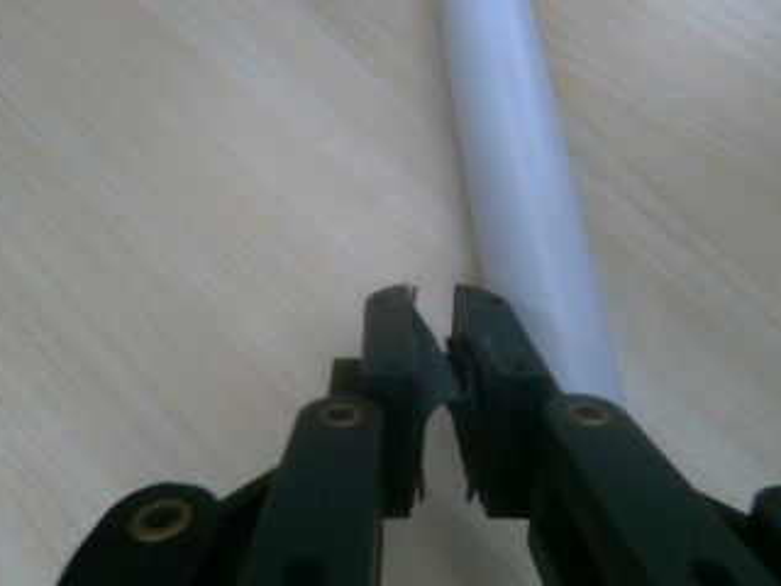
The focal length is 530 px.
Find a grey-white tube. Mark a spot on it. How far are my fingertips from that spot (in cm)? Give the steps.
Where the fingertips would meet: at (424, 323), depth ≈ 11.2 cm
Grey-white tube: at (525, 206), depth ≈ 12.3 cm
Ahead = object depth − fingertip depth = 12.3 − 11.2 = 1.1 cm
Right of the fingertips ≈ 2.4 cm
Down from the fingertips ≈ -2.7 cm
Total distance = √(ahead² + right² + down²) = √(1.1² + 2.4² + (-2.7)²) = 3.8 cm
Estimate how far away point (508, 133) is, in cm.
12.8
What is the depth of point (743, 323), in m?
0.129
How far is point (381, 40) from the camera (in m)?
0.159
